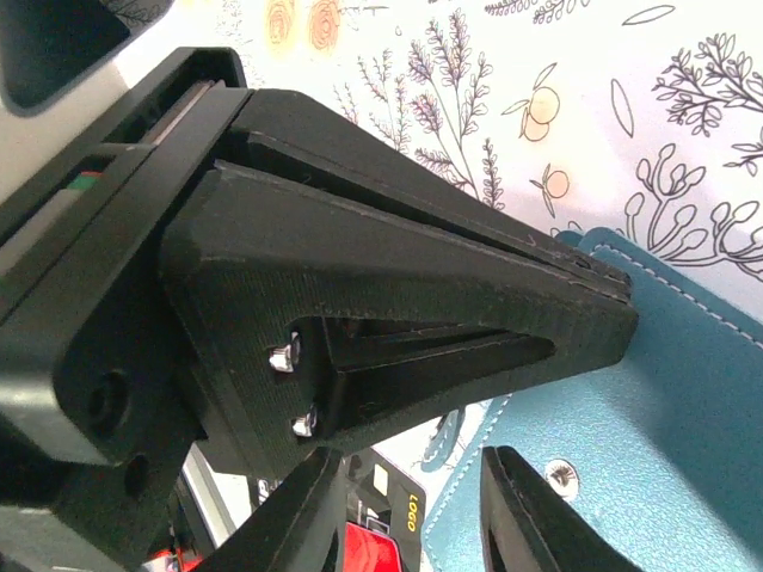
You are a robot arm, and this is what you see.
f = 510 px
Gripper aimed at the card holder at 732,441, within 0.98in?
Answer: nope
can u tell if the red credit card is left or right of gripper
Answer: left
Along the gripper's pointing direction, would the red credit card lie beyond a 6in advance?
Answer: nope
